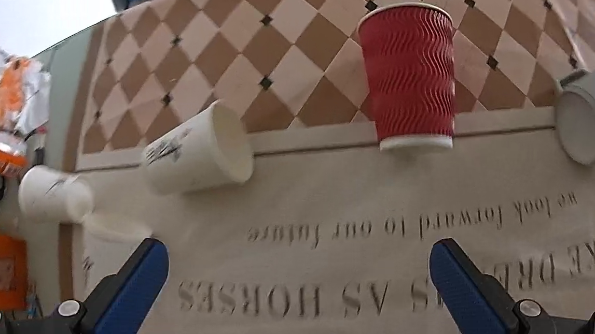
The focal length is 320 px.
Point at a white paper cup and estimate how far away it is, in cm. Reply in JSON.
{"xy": [206, 153], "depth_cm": 24.3}
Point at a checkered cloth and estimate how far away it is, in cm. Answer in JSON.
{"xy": [261, 40], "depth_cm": 34.0}
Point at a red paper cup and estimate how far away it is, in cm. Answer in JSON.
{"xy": [405, 40], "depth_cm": 22.7}
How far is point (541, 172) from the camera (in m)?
0.24
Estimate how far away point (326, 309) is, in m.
0.25
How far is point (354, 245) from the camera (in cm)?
26.4
